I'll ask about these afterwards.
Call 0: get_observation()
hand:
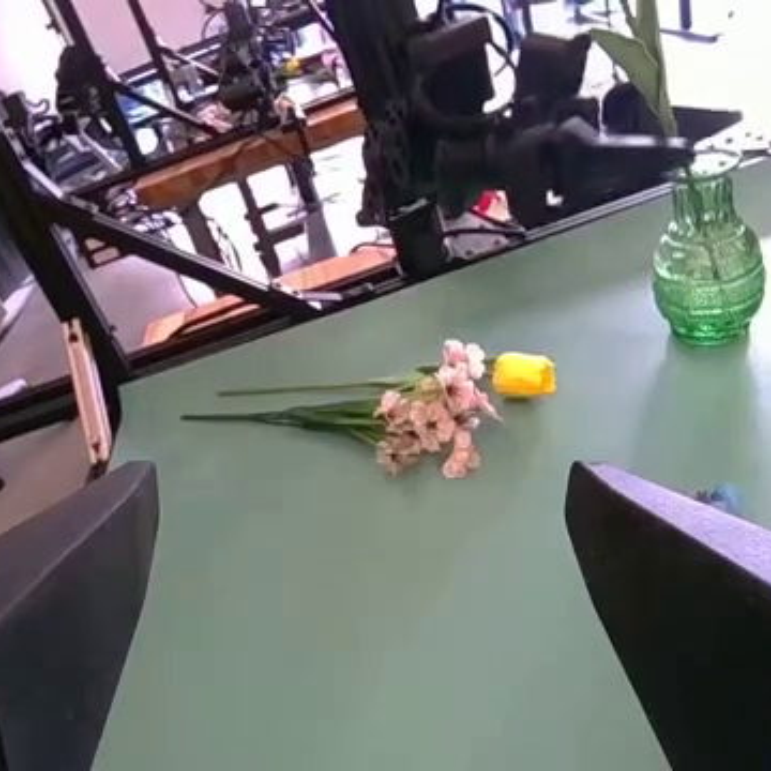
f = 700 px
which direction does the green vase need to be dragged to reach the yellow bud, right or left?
left

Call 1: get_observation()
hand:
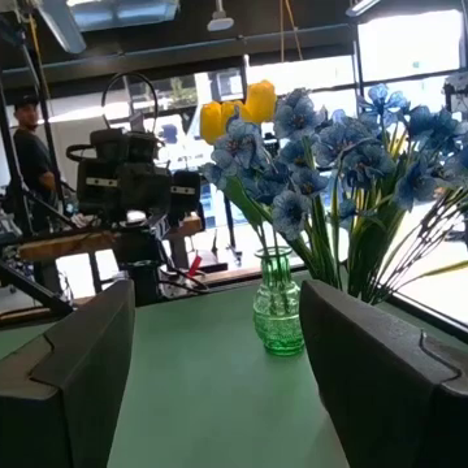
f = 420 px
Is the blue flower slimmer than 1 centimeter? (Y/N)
N

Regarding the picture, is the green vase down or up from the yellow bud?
down

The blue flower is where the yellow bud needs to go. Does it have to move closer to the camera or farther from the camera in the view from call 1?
closer

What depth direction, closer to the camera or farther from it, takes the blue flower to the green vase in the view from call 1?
farther

